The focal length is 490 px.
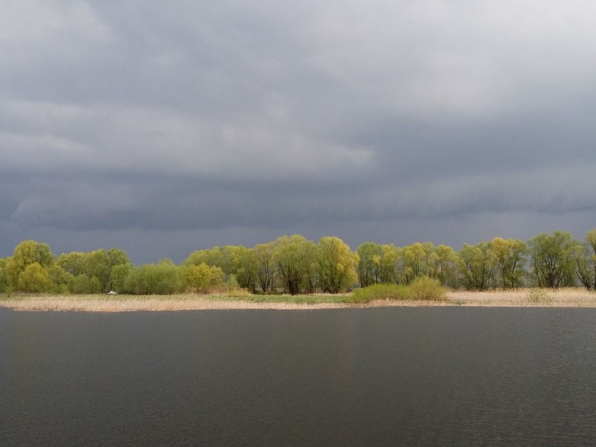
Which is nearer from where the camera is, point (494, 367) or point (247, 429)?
point (247, 429)

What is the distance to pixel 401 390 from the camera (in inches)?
724

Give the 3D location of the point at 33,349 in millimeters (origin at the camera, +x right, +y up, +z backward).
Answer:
(-15814, -7612, -30112)

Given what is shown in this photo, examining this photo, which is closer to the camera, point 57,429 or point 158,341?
point 57,429

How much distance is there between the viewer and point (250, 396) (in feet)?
59.7

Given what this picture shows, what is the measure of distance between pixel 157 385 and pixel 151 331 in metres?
18.5

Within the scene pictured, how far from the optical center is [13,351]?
1169 inches

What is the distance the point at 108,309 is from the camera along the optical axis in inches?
2249

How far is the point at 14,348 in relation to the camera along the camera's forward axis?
31.0 m

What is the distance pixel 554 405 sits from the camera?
16185 mm

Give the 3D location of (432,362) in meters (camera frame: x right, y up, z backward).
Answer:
(6.60, -6.82, -23.68)

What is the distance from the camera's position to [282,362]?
80.4 feet

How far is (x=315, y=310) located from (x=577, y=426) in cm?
4262

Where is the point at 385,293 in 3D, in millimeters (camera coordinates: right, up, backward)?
(11490, -9234, -63650)

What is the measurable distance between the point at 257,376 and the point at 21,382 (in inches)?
399

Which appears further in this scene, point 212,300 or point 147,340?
point 212,300

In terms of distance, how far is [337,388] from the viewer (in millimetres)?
19178

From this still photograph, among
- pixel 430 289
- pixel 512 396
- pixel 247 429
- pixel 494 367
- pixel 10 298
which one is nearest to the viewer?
pixel 247 429

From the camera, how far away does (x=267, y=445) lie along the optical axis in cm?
1317

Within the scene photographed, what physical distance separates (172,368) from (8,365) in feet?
29.3

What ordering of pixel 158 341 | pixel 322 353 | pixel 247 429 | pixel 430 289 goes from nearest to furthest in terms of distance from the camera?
pixel 247 429 → pixel 322 353 → pixel 158 341 → pixel 430 289

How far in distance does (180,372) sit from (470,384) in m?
12.7

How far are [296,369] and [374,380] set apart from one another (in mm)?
4233
